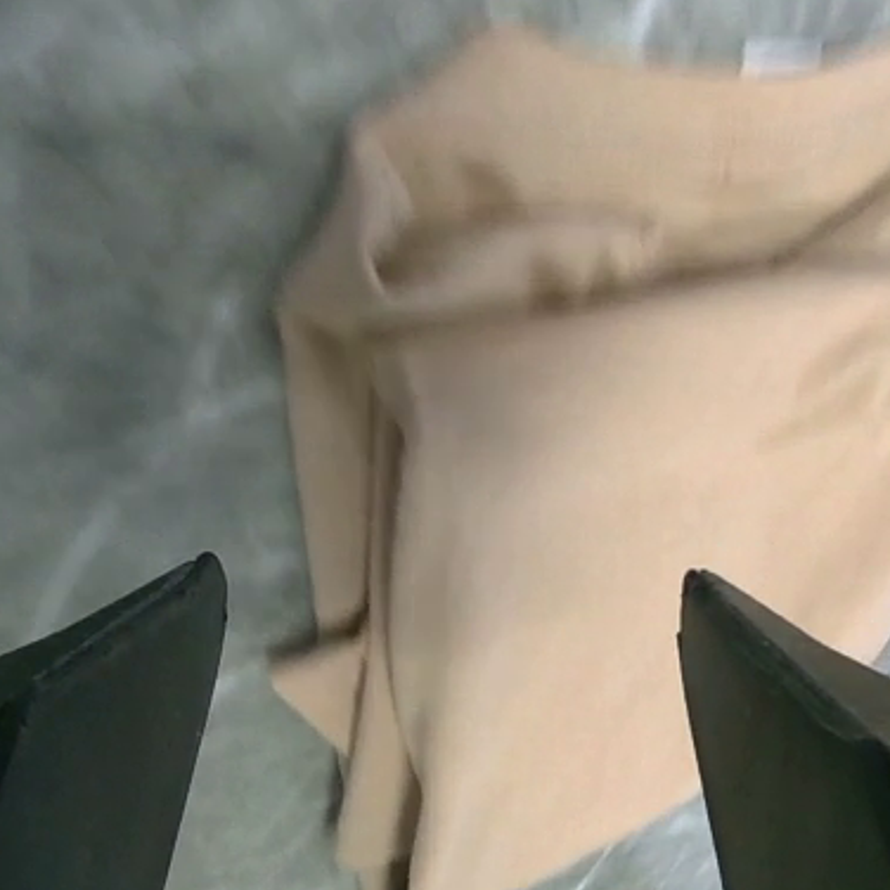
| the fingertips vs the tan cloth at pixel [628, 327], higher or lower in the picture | lower |
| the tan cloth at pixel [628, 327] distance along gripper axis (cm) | 7.1 |
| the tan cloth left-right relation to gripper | right |
